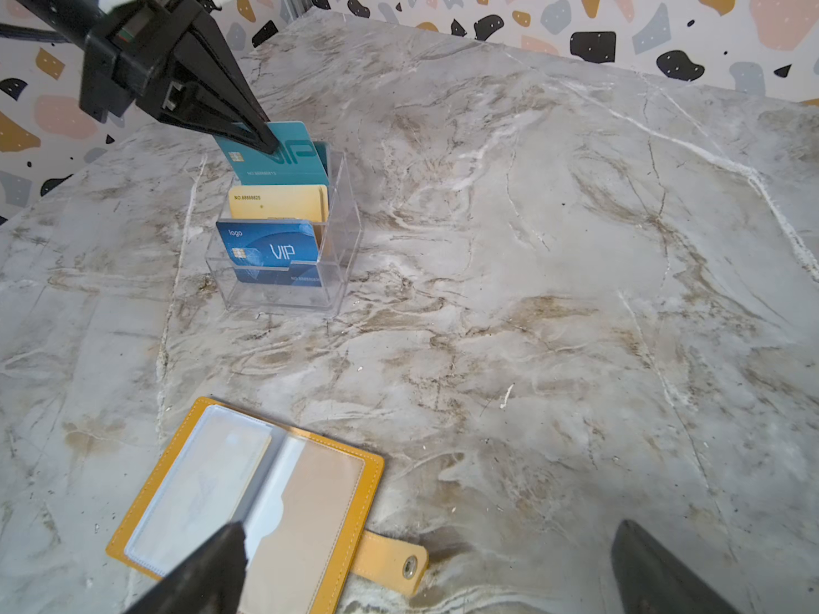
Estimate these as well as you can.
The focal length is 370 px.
Give the two-axis move, ignoring depth, that centers the gripper on the blue card near 295,165. Reply in plain English. -> For the TCP to aim directly at the blue card near 295,165, the required in-plane correction is 10.6 centimeters to the left and 6.2 centimeters up.
How far is it, along the gripper's heading, from the fingertips to the blue card near 295,165? Reply in plain English. -> Along where the gripper points, the separation between its tips and the blue card near 295,165 is 26.9 centimeters.
